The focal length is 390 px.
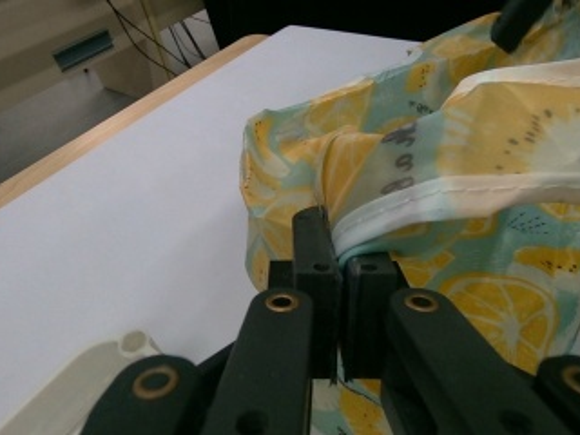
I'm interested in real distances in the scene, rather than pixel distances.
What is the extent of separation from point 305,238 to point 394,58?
1.428 ft

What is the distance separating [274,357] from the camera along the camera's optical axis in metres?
0.059

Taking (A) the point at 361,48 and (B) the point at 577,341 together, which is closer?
(B) the point at 577,341

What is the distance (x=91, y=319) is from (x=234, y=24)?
4.293ft

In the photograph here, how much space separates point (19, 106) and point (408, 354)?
2.375 m

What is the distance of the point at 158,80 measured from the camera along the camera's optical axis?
165.6 centimetres

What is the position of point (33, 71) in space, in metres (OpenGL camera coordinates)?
(-0.837, 0.476, -1.271)

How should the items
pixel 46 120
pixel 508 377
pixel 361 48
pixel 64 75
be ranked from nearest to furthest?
pixel 508 377
pixel 361 48
pixel 64 75
pixel 46 120

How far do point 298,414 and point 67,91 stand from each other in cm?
234.7

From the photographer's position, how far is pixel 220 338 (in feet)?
0.788

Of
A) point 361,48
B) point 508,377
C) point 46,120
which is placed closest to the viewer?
point 508,377

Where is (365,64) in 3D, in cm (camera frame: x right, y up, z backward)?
(8.9, 18.1, -46.6)

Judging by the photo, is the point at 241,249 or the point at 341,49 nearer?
the point at 241,249

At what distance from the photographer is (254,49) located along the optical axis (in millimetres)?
542

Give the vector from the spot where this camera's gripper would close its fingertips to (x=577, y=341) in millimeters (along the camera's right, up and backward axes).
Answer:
(146, -59, -97)

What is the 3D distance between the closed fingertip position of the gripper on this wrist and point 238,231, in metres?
0.194

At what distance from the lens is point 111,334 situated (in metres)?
0.252

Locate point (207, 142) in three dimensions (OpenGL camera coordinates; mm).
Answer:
(-82, 75, -393)

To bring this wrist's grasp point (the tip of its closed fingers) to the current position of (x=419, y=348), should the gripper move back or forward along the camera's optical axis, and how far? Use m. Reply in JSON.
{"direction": "back", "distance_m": 0.053}

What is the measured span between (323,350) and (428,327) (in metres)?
0.025

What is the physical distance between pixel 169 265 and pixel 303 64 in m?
0.320

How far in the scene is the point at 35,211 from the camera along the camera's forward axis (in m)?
0.353

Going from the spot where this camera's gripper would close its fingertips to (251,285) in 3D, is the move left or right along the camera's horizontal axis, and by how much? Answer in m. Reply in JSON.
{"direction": "left", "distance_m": 0.035}

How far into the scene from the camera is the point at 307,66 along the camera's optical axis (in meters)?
0.484

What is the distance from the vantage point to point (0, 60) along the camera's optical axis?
119.6 centimetres

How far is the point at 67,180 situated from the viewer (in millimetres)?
381

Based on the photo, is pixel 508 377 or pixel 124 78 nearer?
pixel 508 377
